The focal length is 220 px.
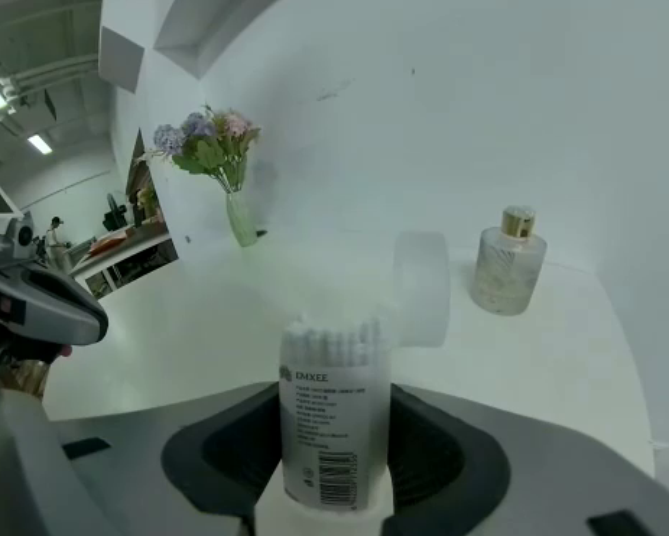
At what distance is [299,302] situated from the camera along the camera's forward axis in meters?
0.278

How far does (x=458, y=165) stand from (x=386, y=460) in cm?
36.6

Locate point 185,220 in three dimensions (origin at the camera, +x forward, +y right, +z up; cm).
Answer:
(73.0, -56.0, 18.6)

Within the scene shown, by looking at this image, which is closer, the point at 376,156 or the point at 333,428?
the point at 333,428

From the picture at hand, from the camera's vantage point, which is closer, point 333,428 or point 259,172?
point 333,428

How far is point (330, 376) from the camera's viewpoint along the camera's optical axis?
2.69 inches

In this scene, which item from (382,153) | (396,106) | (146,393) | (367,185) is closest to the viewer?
(146,393)

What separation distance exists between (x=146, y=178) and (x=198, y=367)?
2.963 m

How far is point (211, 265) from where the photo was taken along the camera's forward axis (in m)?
0.432

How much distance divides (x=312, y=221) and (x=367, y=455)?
0.513 metres

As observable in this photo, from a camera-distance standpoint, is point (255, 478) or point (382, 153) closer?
point (255, 478)

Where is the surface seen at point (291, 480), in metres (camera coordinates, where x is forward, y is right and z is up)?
(0.070, -0.019, -0.092)

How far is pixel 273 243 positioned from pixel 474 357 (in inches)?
17.46

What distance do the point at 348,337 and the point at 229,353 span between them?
191mm

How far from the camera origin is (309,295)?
29.0cm

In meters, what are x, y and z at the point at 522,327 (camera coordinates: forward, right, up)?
(0.179, 0.194, -0.058)

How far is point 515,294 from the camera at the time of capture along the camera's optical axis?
18.4cm

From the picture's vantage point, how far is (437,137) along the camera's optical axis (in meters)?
0.296

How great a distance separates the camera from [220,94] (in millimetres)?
570

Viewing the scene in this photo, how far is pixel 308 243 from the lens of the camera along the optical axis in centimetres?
46.3

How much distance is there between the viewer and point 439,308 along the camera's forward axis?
9.03 inches

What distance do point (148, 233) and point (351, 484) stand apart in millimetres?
1900

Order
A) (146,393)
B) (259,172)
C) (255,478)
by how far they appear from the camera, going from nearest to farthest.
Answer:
(255,478) → (146,393) → (259,172)
